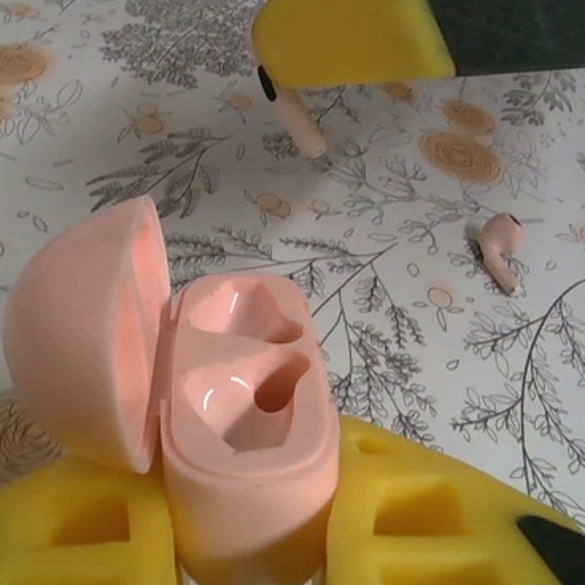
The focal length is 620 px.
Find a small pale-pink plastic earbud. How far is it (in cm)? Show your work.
Location: (503, 236)
Opposite edges: (501, 213), (501, 288)
Size in the image = 288 - 213 = 75 px
Real size ≈ 2.8 cm
Distance from the camera = focal length · real size / size in the image = 620 · 2.8 / 75 = 23.1 cm
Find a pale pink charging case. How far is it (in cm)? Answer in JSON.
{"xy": [223, 374], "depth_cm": 7.9}
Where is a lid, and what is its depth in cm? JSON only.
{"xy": [89, 312], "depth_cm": 6.2}
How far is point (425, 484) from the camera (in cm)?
6.9
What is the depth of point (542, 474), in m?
0.17
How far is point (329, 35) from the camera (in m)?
0.11
